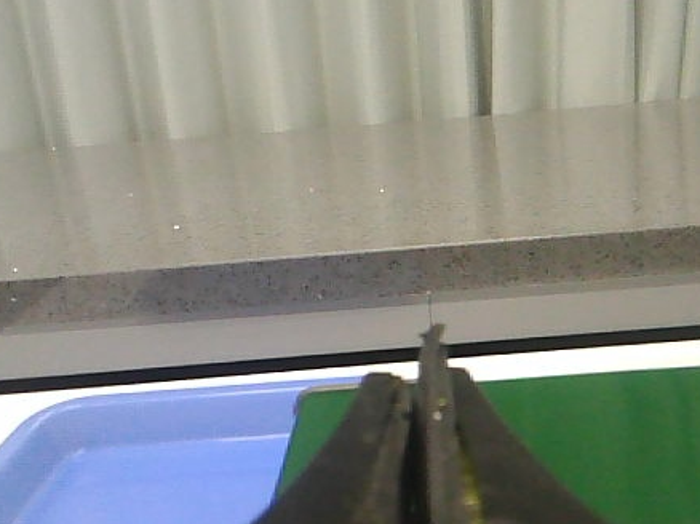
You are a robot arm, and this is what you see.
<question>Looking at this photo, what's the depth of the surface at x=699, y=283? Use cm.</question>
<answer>approximately 60.3 cm</answer>
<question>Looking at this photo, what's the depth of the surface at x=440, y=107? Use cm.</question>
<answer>approximately 123.2 cm</answer>
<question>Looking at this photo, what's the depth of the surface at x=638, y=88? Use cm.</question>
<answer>approximately 122.5 cm</answer>
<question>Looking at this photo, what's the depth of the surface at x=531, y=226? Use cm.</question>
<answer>approximately 63.2 cm</answer>
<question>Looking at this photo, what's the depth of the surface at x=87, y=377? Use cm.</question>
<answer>approximately 66.8 cm</answer>
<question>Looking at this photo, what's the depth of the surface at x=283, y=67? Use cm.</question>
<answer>approximately 121.9 cm</answer>
